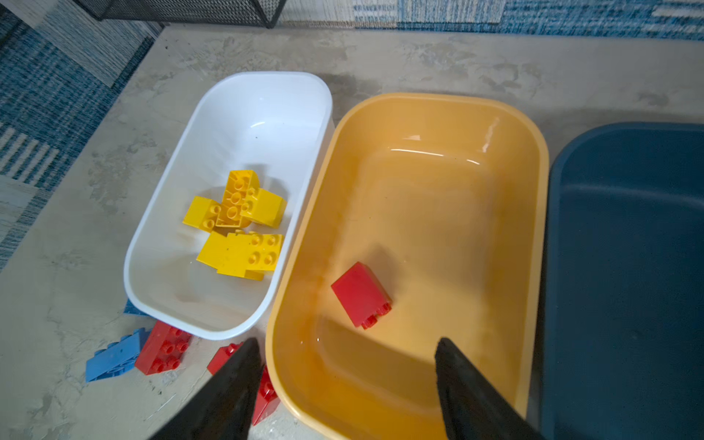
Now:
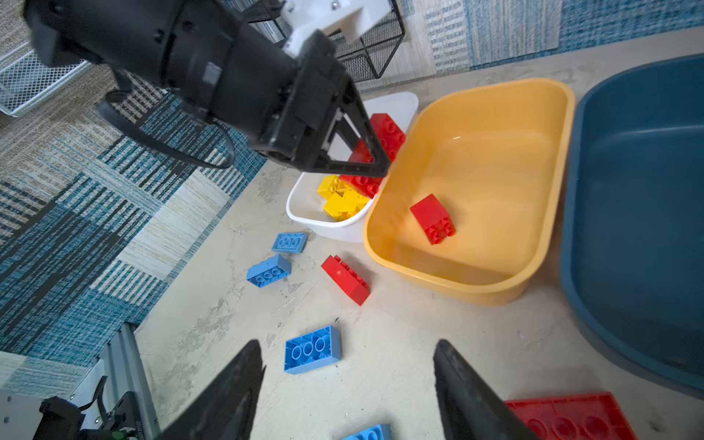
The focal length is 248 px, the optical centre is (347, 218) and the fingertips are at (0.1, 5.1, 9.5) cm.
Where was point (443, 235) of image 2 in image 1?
[378, 313]
